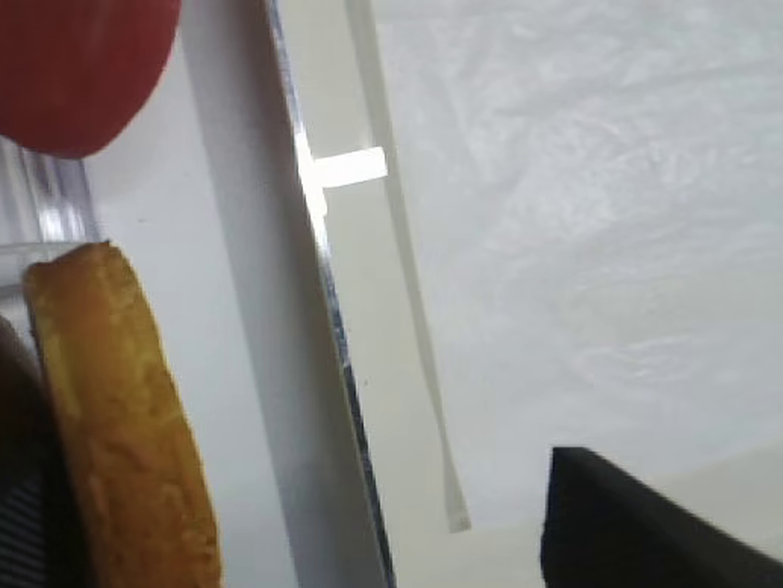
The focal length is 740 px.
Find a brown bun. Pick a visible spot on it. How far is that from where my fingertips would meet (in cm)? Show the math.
Where the fingertips would meet: at (311, 500), depth ≈ 12.1 cm
Brown bun: at (129, 446), depth ≈ 10.5 cm
Forward = object depth − fingertip depth = 10.5 − 12.1 = -1.6 cm
Right of the fingertips ≈ -2.6 cm
Down from the fingertips ≈ -1.1 cm
Straight-line distance = √(forward² + right² + down²) = √((-1.6)² + (-2.6)² + (-1.1)²) = 3.2 cm
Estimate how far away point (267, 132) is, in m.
0.216
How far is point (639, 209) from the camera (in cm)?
23.9
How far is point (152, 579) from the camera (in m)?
0.105
